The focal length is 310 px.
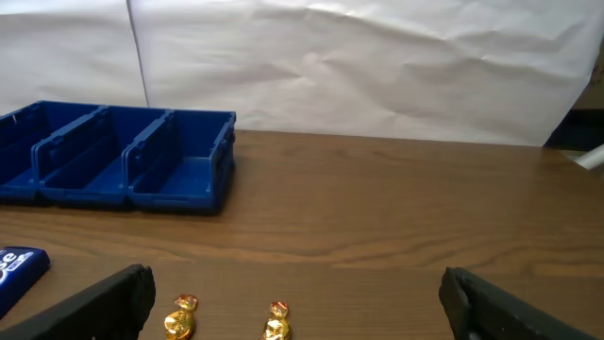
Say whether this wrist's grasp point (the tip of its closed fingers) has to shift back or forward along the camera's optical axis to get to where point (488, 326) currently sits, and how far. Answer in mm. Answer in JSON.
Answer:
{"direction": "back", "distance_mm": 23}

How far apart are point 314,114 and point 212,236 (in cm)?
33.1

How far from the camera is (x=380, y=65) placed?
0.550 meters

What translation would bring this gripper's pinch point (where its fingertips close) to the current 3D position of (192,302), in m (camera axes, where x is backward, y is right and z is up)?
(-0.168, -0.094, -0.082)

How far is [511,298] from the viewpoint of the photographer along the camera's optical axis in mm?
74

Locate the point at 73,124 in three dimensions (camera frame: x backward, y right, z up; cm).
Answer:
(-39.0, -28.9, 6.2)

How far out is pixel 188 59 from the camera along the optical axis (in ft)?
1.764

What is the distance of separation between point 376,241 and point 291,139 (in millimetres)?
291

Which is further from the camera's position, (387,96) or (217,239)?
(387,96)

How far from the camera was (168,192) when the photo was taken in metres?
0.408

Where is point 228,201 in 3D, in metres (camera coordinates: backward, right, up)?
(-0.406, -0.094, -0.038)

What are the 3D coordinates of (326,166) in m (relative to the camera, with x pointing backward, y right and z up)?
(-0.504, 0.042, 0.010)

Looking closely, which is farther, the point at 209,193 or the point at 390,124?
the point at 390,124

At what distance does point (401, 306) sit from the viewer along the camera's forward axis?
0.282m

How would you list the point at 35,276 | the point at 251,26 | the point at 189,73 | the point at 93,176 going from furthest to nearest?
1. the point at 189,73
2. the point at 251,26
3. the point at 93,176
4. the point at 35,276

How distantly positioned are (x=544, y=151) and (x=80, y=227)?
0.789m

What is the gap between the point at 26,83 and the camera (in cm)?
56.8

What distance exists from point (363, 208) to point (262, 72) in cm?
30.6

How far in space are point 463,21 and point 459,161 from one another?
0.237m

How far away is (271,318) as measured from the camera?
0.830 feet

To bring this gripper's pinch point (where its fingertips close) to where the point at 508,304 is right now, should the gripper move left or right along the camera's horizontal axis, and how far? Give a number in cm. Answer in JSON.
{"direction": "right", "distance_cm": 4.8}

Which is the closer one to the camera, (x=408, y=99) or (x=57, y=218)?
(x=57, y=218)

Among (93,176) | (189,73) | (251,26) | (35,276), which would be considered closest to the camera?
(35,276)

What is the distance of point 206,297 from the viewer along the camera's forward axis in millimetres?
278

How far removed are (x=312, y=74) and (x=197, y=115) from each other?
0.218 metres

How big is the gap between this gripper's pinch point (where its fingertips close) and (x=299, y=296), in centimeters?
20.4

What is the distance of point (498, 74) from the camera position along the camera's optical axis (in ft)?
1.836
